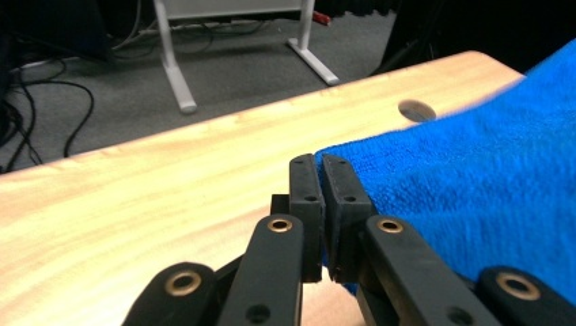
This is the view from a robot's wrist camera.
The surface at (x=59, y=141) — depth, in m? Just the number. 1.078
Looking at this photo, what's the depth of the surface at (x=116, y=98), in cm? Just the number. 128.4
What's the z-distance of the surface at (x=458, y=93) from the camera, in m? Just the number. 0.419
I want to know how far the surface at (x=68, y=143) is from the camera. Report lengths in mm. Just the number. 1081
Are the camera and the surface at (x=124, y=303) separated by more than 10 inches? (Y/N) N
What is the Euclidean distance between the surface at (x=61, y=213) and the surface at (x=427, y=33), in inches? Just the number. 55.9
